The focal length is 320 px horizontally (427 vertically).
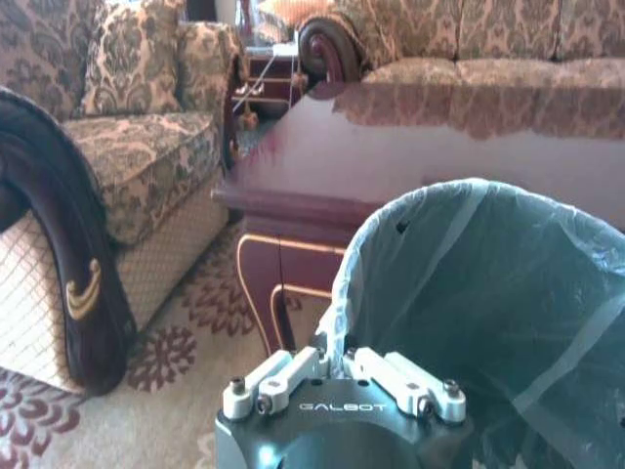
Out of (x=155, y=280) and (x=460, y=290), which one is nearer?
(x=460, y=290)

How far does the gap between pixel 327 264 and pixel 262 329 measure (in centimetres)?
25.8

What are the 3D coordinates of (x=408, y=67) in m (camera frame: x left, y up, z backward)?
(-0.510, 0.685, -1.717)

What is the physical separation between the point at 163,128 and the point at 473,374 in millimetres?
1153

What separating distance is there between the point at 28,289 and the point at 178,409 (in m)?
0.446

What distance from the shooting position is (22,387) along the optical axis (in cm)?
98.5

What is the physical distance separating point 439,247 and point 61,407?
115.1 centimetres

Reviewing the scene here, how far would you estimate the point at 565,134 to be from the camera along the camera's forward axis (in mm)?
823

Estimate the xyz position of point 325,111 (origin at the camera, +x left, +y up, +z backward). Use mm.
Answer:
(-35, 299, -1019)

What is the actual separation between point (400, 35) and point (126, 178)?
1.791 meters

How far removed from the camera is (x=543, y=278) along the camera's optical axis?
0.711ft

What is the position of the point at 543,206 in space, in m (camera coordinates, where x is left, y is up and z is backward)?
(-0.147, 0.014, -0.202)

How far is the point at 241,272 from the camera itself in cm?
78.1

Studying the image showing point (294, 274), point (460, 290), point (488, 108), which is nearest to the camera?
point (460, 290)

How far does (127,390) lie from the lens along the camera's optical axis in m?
0.967

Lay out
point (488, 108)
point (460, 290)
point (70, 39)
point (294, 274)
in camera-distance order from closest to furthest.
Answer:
point (460, 290) → point (294, 274) → point (488, 108) → point (70, 39)

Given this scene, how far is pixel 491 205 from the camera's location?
8.36 inches

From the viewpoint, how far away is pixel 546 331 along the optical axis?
8.91 inches

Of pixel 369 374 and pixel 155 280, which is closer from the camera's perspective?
pixel 369 374

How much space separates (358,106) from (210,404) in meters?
0.833

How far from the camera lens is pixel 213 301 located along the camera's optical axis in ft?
4.069

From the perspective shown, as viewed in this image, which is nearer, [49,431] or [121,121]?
[49,431]

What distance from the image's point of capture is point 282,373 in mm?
147
